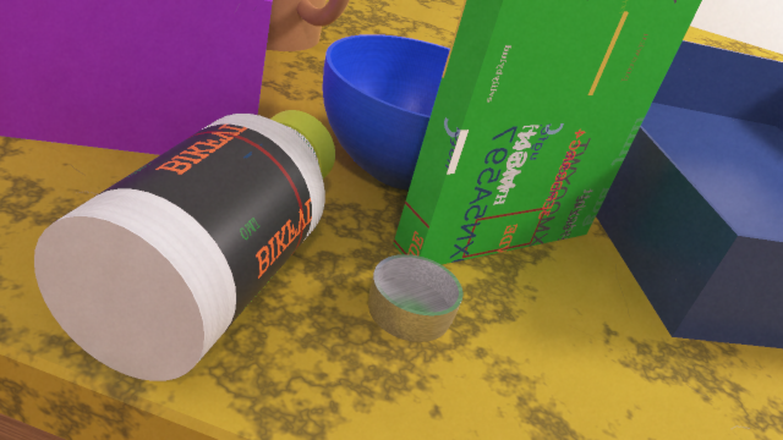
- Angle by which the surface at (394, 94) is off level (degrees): 61
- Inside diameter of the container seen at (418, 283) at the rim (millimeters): 28
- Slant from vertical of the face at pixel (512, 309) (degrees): 90
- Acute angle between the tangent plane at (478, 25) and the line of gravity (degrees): 0
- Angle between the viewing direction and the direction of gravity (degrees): 57
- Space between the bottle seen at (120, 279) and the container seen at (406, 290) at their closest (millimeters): 25
